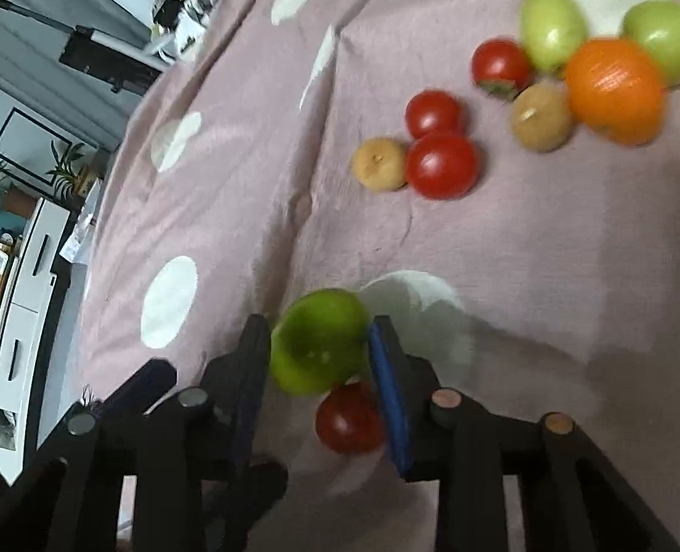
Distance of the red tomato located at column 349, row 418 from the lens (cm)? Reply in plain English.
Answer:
The camera is 12.3 cm from the red tomato located at column 349, row 418.
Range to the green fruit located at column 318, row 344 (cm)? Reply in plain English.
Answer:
About 12.4 cm.
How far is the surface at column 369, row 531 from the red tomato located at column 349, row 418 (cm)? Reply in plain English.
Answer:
The distance is about 5.0 cm.
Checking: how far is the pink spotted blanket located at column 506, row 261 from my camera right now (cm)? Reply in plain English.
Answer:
The depth is 13.0 cm.
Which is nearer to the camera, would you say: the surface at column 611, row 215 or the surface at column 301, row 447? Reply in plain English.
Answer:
The surface at column 611, row 215.
